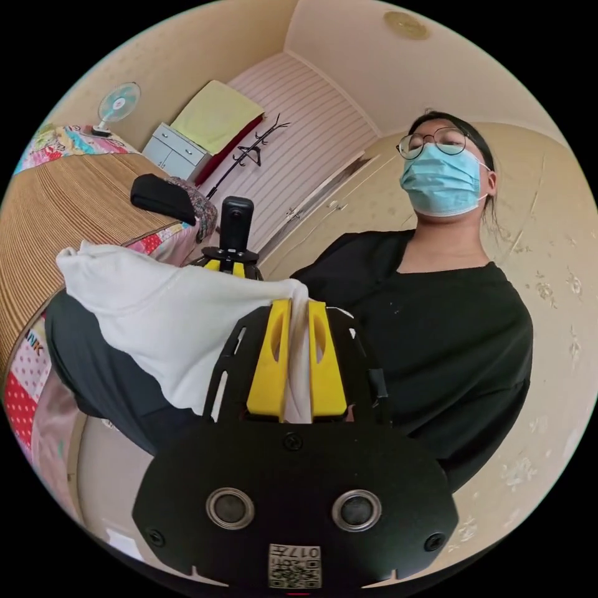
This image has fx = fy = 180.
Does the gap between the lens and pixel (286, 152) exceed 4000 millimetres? No.
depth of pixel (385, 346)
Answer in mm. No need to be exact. About 266 millimetres.
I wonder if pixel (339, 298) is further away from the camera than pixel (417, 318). Yes.
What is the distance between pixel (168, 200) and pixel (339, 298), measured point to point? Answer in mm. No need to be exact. About 1226 millimetres.
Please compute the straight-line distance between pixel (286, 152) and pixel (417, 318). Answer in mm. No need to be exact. About 3546 millimetres.
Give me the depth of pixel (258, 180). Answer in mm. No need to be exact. About 2669 millimetres.
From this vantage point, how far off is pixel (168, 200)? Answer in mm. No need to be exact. About 803 millimetres.
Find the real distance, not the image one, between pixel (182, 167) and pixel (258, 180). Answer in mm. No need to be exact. About 1353 millimetres.
